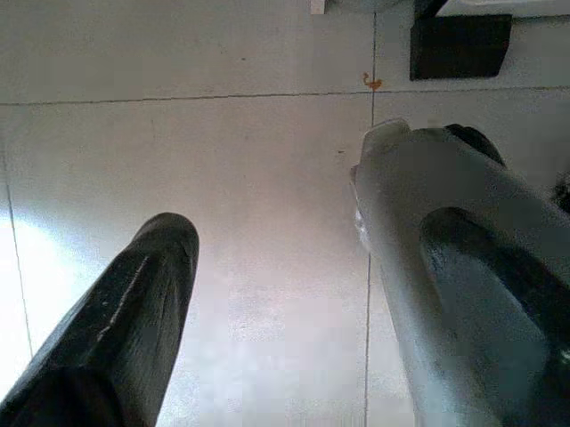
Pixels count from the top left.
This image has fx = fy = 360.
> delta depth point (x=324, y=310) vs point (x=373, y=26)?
0.086 meters
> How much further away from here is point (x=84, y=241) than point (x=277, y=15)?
0.105 meters
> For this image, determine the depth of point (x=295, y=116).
0.499 meters
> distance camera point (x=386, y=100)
0.480 meters
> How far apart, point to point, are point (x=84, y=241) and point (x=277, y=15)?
0.452 meters
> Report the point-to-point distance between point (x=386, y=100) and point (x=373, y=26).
0.094 meters
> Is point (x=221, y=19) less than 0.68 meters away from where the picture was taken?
yes
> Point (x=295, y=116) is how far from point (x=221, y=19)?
0.163 meters
